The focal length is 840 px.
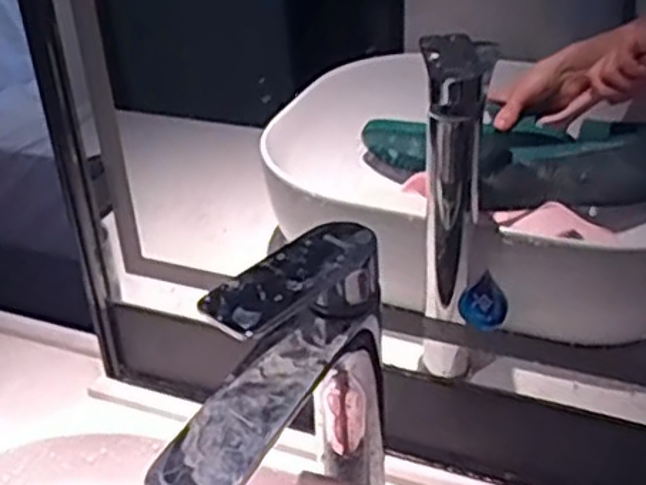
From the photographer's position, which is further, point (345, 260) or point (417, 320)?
point (417, 320)

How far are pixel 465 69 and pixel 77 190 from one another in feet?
1.094

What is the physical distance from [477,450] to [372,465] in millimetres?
204

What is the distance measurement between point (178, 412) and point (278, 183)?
0.831 ft

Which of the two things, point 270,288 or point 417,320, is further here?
point 417,320

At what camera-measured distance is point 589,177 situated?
89.7cm

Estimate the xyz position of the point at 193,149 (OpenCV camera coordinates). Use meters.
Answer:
(-0.198, -0.143, 1.276)

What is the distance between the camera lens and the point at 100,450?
1.866ft

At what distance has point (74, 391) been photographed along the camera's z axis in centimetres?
84.2

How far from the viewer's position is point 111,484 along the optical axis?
570 mm

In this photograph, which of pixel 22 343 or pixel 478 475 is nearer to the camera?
pixel 478 475

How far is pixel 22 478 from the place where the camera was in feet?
1.820

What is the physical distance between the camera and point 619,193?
36.36 inches

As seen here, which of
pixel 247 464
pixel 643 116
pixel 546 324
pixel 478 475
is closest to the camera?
pixel 247 464

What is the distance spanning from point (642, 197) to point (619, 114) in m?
0.097

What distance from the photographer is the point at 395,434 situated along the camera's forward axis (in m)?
0.717

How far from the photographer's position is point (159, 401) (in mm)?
795

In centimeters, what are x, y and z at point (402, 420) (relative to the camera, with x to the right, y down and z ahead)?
(6.7, 15.0, 71.9)

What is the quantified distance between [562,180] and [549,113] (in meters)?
0.098

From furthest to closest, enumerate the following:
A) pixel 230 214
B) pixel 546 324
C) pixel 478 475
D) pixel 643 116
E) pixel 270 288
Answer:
1. pixel 230 214
2. pixel 643 116
3. pixel 546 324
4. pixel 478 475
5. pixel 270 288

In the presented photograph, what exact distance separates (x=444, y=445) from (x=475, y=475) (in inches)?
1.36

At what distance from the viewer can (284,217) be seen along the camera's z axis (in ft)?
2.946

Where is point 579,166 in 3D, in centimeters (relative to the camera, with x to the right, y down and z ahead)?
(26.8, -8.0, 88.3)
